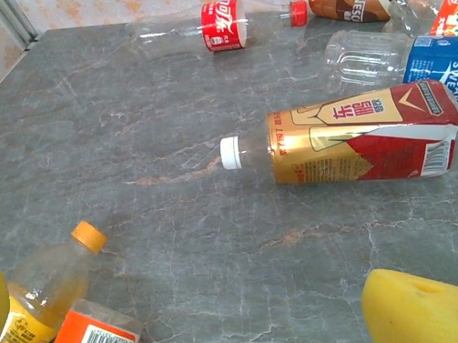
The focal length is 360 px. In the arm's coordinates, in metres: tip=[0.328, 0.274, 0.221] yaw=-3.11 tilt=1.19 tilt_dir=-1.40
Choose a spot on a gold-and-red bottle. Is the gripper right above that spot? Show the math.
Gold-and-red bottle: at (353, 142)
Going straight down, the gripper lands: below the picture
Error right in the picture ≈ 0.089 m
Error up in the picture ≈ 0.151 m
Picture right, in the arm's axes = (cos(yaw), sin(yaw)) = (cos(-3.11), sin(-3.11)) = (-1.000, -0.032)
Picture up, in the arm's axes = (-sin(yaw), cos(yaw)) = (0.032, -1.000)
Move = error right * picture right + error up * picture up = 0.089 * (-1.000, -0.032) + 0.151 * (0.032, -1.000) = (-0.084, -0.154) m
Goal = tip + move = (0.328, 0.274) + (-0.084, -0.154) = (0.244, 0.120) m
Length of the move = sqrt((-0.084)^2 + (-0.154)^2) = 0.175 m
Lined up (within 0.02 m)? 0.175 >= 0.02, so no
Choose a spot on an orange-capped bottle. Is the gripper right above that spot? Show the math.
Orange-capped bottle: at (43, 296)
Going straight down, the gripper lands: below the picture
Error right in the picture ≈ -0.171 m
Error up in the picture ≈ 0.064 m
Picture right, in the arm's axes = (cos(yaw), sin(yaw)) = (cos(-3.11), sin(-3.11)) = (-1.000, -0.032)
Picture up, in the arm's axes = (-sin(yaw), cos(yaw)) = (0.032, -1.000)
Move = error right * picture right + error up * picture up = -0.171 * (-1.000, -0.032) + 0.064 * (0.032, -1.000) = (0.173, -0.059) m
Goal = tip + move = (0.328, 0.274) + (0.173, -0.059) = (0.501, 0.215) m
Length of the move = sqrt(0.173^2 + (-0.059)^2) = 0.183 m
Lined up (within 0.02 m)? 0.183 >= 0.02, so no
